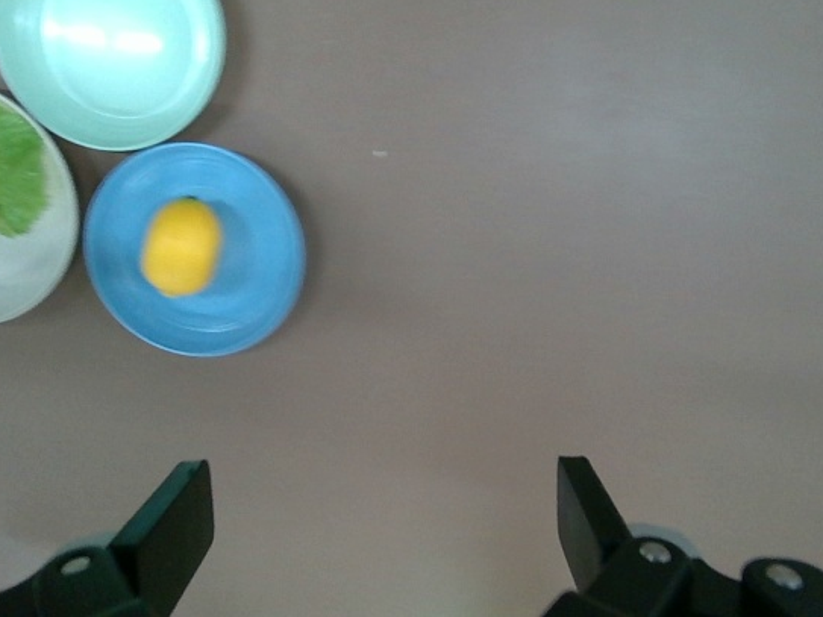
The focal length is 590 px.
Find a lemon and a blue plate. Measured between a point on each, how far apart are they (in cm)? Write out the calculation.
Lemon: at (182, 241), depth: about 49.4 cm
Blue plate: at (249, 297), depth: about 55.5 cm
Gap in the image plane: about 6.5 cm
Depth gap = 55.5 - 49.4 = 6.1 cm
Distance = sqrt(gap in the image plane^2 + depth gap^2) = sqrt(6.5^2 + 6.1^2) = 8.9 cm
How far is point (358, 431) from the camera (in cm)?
59.0
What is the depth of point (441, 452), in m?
0.593
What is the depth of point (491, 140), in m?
0.533
